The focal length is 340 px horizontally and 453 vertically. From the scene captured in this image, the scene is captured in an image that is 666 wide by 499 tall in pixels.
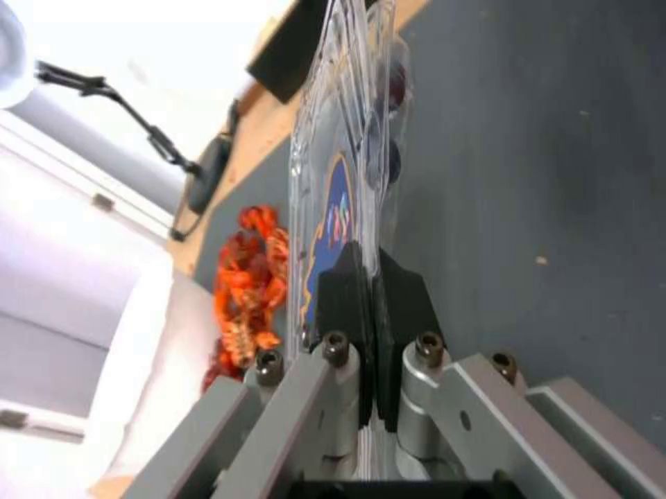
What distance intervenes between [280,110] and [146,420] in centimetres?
43.0

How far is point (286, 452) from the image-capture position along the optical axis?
0.062 m

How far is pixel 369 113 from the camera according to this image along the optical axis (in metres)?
0.134

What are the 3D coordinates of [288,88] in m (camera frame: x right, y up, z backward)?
(-0.079, 0.208, -0.573)

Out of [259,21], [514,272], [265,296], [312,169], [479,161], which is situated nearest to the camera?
[312,169]

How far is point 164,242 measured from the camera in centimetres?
100.1

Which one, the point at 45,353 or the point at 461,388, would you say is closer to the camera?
the point at 461,388

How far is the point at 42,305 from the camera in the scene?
82.8cm

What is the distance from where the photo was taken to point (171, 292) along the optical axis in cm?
40.0

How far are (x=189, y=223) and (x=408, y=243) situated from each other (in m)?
0.675

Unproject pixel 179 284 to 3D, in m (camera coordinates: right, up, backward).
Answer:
(-0.194, -0.032, -0.419)

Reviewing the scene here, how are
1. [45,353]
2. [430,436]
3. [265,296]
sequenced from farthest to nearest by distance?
[45,353]
[265,296]
[430,436]

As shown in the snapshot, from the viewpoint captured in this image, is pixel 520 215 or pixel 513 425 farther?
pixel 520 215

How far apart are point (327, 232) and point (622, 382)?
14.3cm

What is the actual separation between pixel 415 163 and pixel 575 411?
243 millimetres

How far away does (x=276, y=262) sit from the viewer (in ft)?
1.221

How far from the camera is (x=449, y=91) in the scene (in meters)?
0.296

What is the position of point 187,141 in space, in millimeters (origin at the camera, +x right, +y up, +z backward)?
(-422, 236, -961)

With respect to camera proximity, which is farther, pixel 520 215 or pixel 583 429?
pixel 520 215

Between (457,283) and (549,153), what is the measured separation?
0.084 metres

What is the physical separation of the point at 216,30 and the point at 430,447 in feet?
2.373

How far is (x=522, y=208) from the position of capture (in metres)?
0.212

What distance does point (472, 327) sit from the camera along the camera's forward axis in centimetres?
21.0
